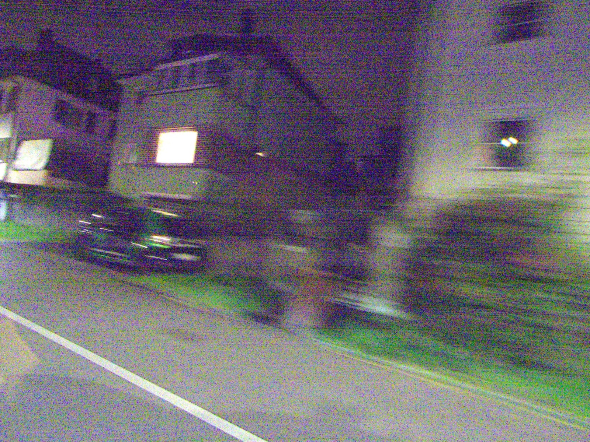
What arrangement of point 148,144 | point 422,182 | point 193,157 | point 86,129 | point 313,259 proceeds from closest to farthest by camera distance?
1. point 313,259
2. point 422,182
3. point 193,157
4. point 148,144
5. point 86,129

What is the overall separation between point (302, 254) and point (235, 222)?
227 cm

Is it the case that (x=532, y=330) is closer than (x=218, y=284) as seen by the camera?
Yes

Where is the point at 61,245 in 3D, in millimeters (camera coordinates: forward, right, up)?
(12046, -7621, -762)

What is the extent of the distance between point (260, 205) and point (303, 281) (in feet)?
14.2

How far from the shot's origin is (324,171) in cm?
2026

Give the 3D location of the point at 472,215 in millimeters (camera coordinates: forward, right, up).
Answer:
(4856, 2394, 71)

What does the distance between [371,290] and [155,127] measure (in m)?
10.8

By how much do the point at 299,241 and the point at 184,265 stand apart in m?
2.73

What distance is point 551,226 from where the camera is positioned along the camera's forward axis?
13.5 feet

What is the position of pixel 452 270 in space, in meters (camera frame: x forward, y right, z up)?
(4.81, 2.11, -0.63)

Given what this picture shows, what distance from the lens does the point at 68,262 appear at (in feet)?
29.2

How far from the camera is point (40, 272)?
7.38 m

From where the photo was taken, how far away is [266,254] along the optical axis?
8.57m

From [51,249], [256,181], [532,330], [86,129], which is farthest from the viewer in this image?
[86,129]

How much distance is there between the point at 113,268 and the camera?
8.77 m

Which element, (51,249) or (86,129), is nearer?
(51,249)

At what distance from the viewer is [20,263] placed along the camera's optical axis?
794 centimetres

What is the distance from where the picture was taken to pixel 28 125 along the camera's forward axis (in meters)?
21.3

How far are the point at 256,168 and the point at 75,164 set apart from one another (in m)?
15.0

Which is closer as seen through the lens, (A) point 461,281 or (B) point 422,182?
(A) point 461,281

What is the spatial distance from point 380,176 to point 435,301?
2791cm

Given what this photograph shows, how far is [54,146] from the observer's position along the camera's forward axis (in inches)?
748
